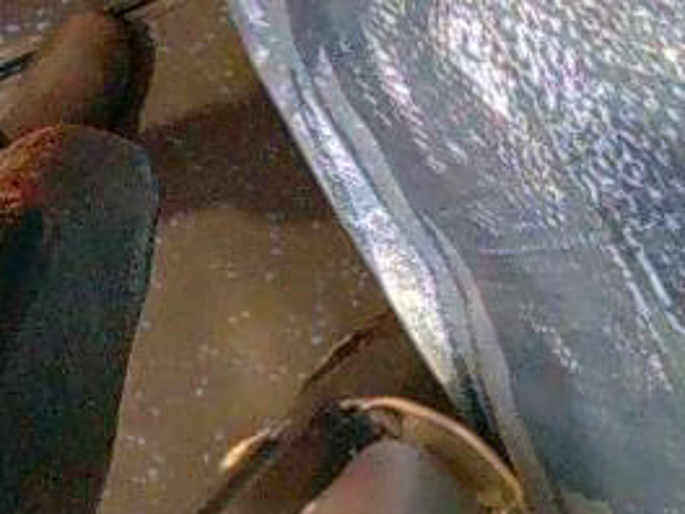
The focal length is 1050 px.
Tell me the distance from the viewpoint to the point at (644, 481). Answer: About 22.7 cm
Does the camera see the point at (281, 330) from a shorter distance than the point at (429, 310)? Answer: No
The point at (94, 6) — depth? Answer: About 73.4 cm
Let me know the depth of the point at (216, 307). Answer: About 72.0 cm
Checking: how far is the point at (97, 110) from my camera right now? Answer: About 69.9 cm
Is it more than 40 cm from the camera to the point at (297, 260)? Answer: Yes
